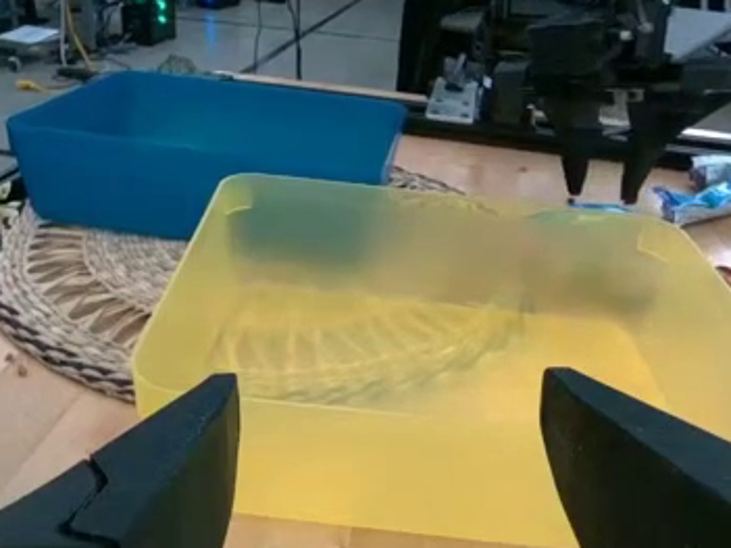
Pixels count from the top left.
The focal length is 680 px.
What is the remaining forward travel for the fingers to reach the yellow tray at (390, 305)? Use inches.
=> 11.2 inches
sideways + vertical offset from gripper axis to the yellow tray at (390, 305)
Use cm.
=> right by 2.9 centimeters; down by 10.3 centimeters
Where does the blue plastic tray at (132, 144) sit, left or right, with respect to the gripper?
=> left
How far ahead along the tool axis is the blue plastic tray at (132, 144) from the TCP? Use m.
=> 0.331 meters
